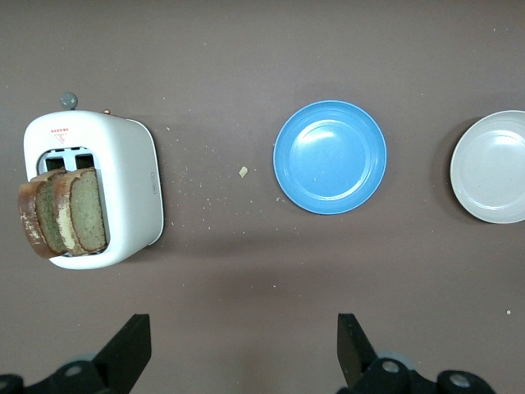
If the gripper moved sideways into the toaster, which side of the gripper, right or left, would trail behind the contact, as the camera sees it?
right
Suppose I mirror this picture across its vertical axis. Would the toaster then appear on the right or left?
right
